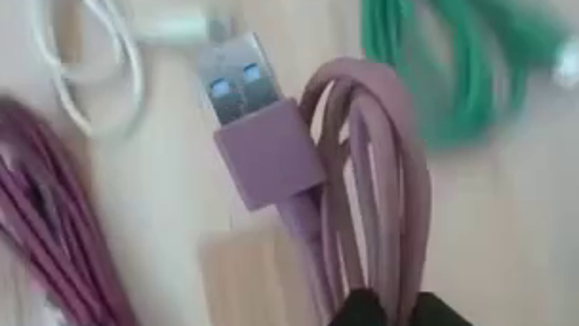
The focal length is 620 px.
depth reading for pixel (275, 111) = 5 inches.
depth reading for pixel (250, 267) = 7 inches.
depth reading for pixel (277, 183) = 5 inches.
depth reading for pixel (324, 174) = 5 inches.
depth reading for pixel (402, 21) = 7 inches.
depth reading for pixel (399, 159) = 4 inches.
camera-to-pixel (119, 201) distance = 8 inches.
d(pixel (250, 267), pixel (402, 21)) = 3 inches.
